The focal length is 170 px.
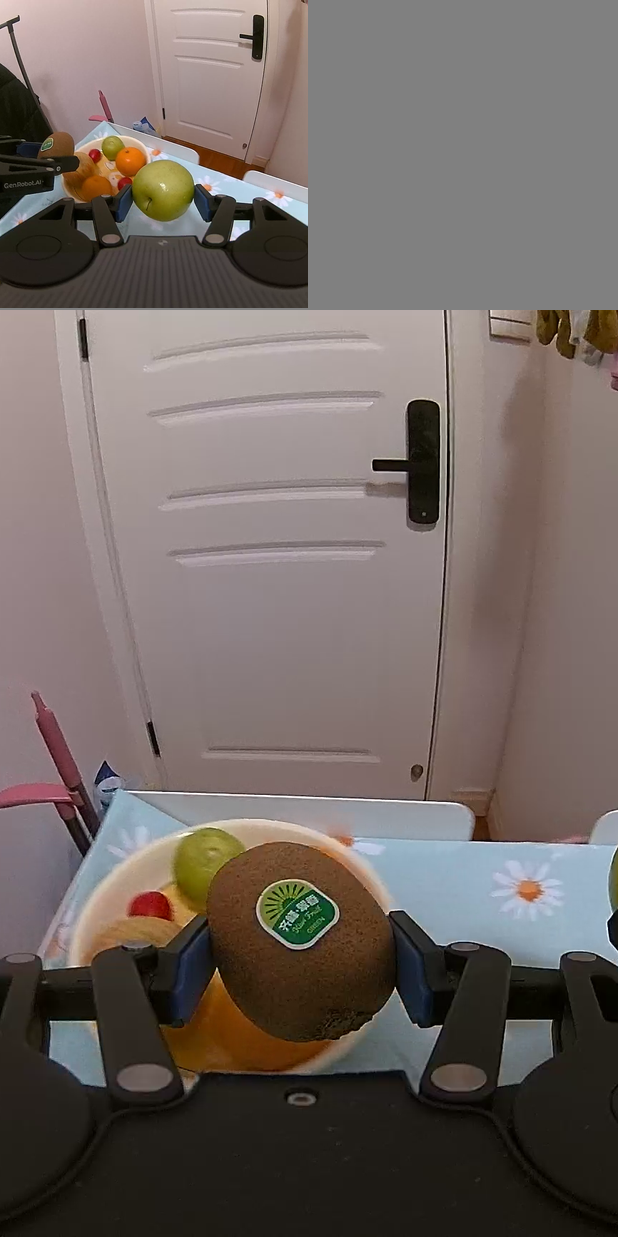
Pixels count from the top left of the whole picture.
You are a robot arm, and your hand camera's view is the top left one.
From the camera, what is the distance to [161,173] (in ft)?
0.416

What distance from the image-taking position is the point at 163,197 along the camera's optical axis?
119 millimetres

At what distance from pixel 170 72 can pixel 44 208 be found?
122.4 centimetres

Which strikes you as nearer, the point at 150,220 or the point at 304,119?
the point at 150,220

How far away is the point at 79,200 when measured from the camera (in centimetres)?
31.7

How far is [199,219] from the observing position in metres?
0.287

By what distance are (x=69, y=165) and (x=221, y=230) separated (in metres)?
0.156

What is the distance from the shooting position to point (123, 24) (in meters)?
0.887

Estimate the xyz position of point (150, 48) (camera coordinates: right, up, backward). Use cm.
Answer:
(-3.5, 79.3, -116.9)

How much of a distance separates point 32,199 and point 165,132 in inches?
56.35

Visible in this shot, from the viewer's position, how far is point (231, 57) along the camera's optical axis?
2.952 ft

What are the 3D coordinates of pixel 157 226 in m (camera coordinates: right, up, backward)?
(0.005, -0.126, -0.289)

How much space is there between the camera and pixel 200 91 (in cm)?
120.1

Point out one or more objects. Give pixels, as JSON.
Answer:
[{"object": "bowl", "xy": [132, 143]}]

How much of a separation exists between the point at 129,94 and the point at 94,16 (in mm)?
600

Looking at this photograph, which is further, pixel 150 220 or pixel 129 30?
pixel 129 30

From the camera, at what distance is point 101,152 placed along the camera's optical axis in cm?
43.6

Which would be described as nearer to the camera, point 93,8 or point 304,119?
point 304,119
